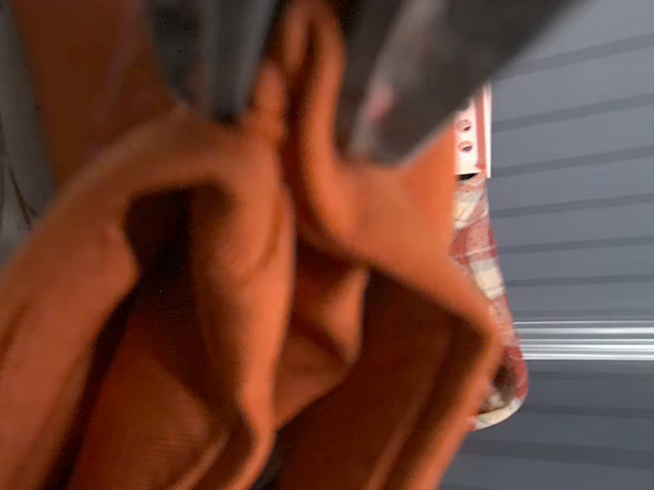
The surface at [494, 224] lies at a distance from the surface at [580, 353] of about 219mm.
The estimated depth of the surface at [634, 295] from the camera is 754mm.
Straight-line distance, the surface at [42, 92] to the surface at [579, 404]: 770mm.
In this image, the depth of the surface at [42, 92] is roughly 107mm.
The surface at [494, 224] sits 734mm from the camera.
